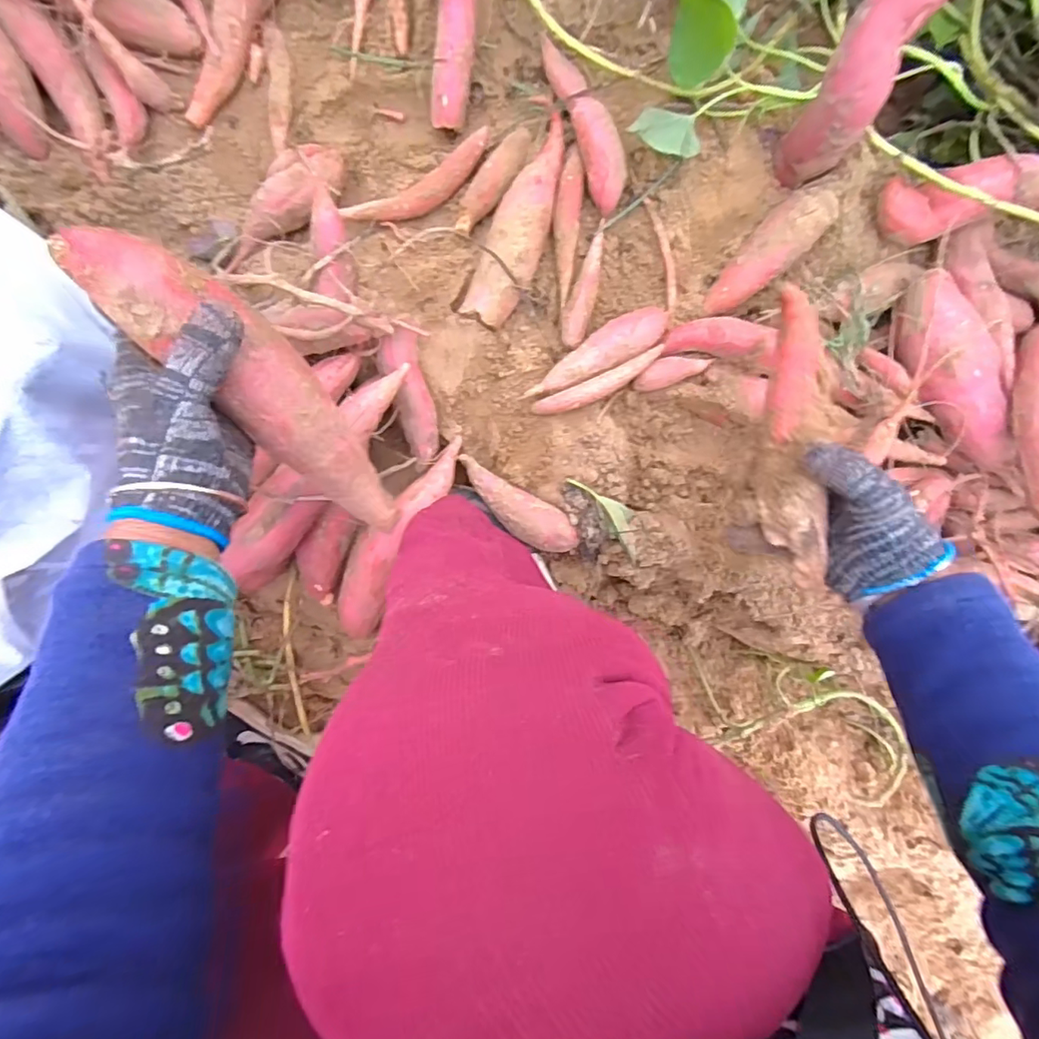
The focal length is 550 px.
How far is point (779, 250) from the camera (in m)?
0.495
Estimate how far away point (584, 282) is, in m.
0.525
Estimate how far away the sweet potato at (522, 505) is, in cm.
54.2
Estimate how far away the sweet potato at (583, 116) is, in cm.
50.7
